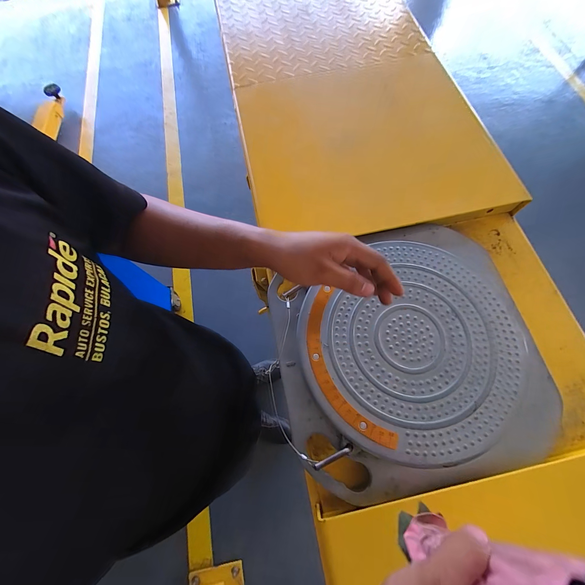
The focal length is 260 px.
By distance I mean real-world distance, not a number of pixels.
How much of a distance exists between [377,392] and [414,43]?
0.794m

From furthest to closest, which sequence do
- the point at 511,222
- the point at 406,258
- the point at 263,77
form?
the point at 263,77
the point at 511,222
the point at 406,258

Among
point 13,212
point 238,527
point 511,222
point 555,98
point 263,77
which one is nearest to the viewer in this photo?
point 13,212

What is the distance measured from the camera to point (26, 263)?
17.4 cm

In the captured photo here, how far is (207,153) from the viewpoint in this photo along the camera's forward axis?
191.1 centimetres

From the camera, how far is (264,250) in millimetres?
289

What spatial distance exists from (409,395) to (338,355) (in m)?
0.111

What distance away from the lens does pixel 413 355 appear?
0.388m

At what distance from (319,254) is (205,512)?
156.3 cm

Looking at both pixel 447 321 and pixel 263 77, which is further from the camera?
pixel 263 77

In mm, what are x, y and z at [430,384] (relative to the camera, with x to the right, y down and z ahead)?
(195, 131, 373)

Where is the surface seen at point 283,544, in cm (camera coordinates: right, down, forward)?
(-4.0, 111.5, 116.2)

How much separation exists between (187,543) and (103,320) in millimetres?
1507

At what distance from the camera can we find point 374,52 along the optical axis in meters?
0.619

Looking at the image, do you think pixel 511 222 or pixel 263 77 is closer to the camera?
pixel 511 222

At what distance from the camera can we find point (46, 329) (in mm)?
173

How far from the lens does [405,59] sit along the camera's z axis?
0.603m

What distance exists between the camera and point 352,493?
0.350m

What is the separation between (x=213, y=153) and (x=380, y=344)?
1982mm

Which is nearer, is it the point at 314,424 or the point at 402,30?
the point at 314,424

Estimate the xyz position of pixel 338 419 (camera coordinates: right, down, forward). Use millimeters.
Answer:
(64, 176, 364)

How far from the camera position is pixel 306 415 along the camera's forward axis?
38.2 cm

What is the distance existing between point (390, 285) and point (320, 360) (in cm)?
16.0
